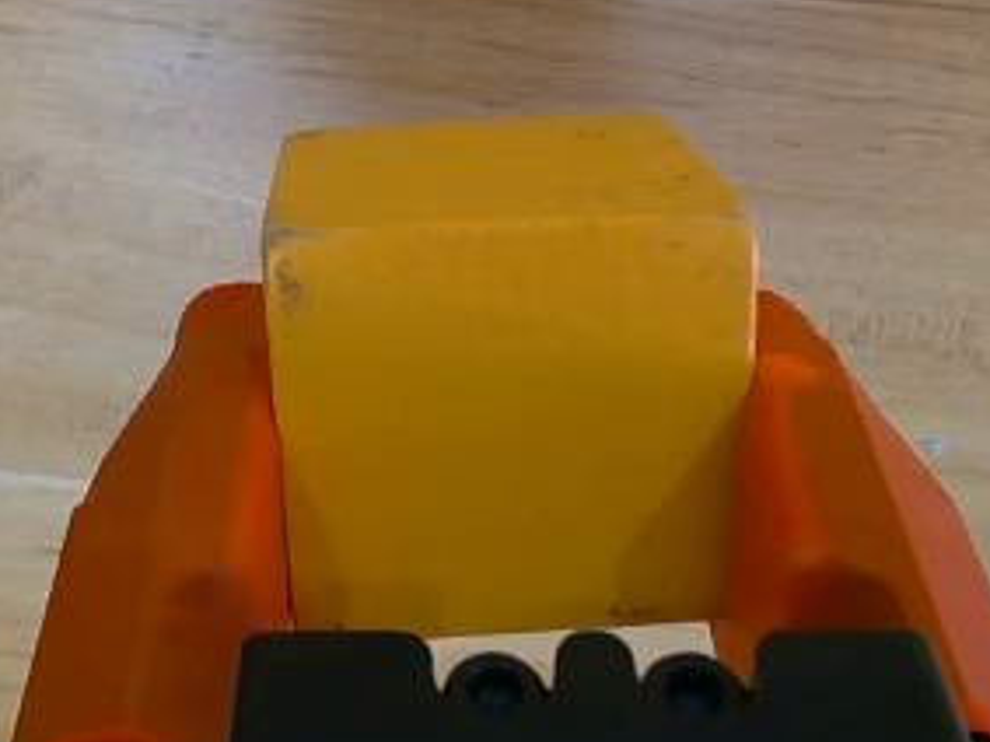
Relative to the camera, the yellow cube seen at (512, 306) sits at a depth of 11 cm.
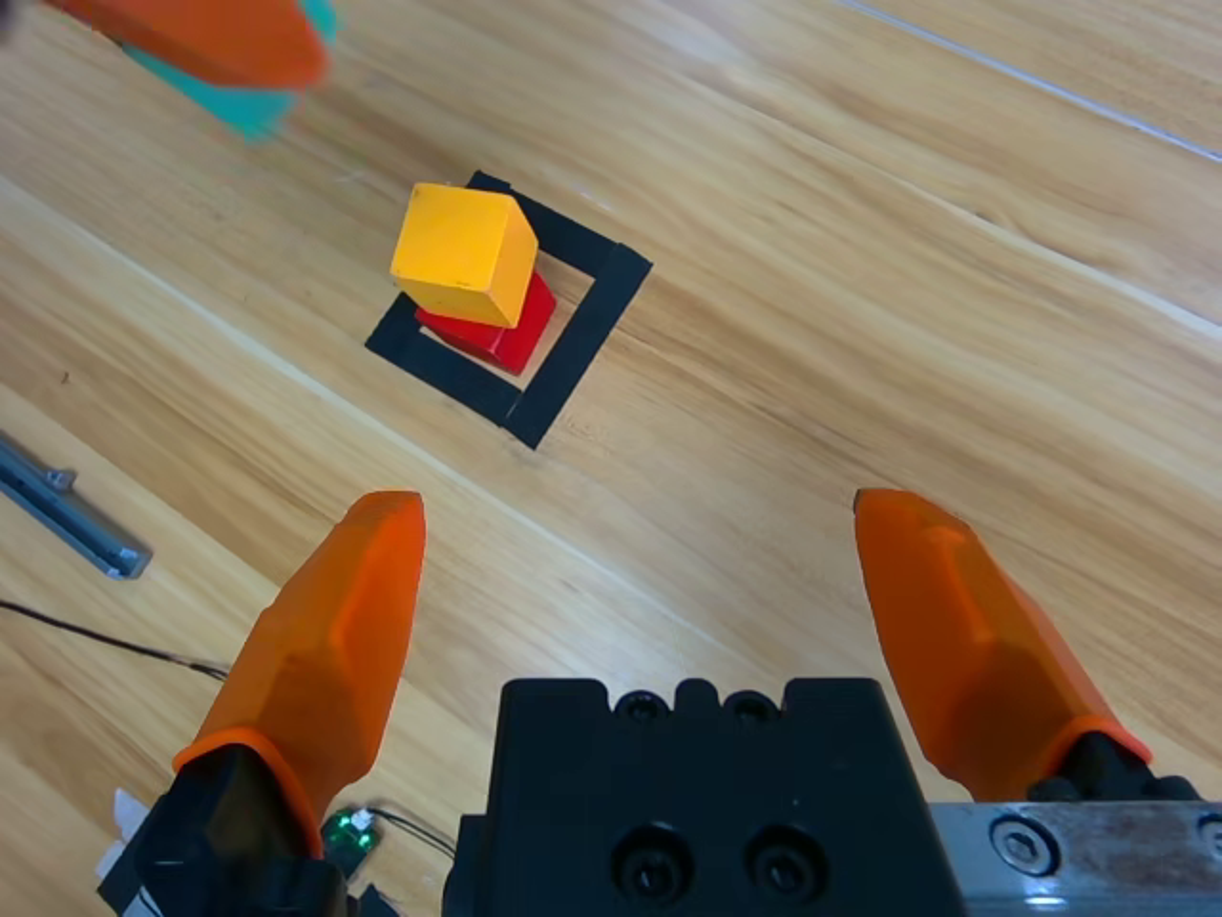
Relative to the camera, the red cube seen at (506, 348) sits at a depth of 33 cm.
